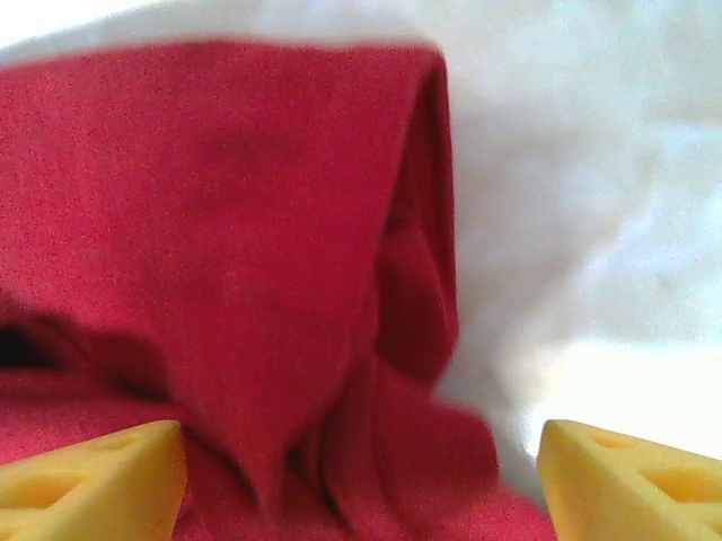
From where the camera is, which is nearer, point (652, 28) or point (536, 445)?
point (652, 28)

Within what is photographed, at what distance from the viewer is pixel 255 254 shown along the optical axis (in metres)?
0.11

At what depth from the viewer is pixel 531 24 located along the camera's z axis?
10.4cm

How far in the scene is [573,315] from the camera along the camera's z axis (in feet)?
0.37

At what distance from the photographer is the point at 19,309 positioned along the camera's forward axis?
11.9cm

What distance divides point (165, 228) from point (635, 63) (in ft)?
0.39

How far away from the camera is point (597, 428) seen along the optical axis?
3.33 inches

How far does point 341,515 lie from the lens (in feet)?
0.37

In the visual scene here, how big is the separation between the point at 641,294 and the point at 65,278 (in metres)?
0.15

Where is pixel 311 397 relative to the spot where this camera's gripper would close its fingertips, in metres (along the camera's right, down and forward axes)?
(-0.012, -0.007, 0.010)

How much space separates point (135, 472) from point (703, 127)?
13.8 cm

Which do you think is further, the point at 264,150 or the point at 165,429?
the point at 264,150

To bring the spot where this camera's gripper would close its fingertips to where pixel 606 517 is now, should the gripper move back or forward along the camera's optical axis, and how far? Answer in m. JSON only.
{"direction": "back", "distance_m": 0.023}

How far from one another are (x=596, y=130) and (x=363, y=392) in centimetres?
8.5

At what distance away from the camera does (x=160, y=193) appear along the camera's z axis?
0.367 ft

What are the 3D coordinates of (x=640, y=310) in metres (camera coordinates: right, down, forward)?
(0.070, 0.009, 0.110)

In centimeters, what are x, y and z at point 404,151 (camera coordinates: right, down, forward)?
(1.0, -3.0, 10.8)

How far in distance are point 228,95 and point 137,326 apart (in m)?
0.06

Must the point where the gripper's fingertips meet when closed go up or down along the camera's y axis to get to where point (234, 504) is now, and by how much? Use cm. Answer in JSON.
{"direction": "down", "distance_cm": 2.1}

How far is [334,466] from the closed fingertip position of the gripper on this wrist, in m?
0.02

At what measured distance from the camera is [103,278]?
0.371ft

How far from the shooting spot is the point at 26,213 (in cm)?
11.8

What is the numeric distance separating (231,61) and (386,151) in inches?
1.89

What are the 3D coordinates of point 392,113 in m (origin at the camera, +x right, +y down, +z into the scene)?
(0.007, -0.038, 0.105)
